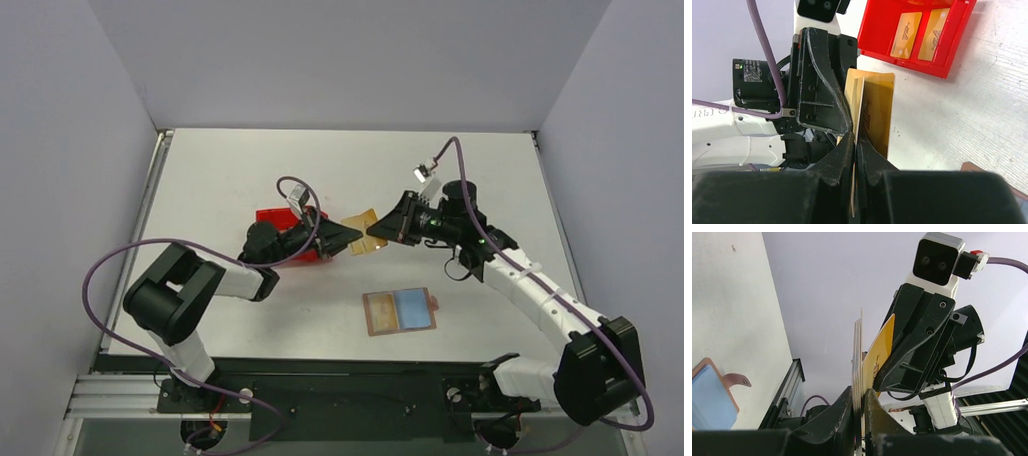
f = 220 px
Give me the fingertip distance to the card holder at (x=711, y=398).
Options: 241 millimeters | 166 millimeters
241 millimeters
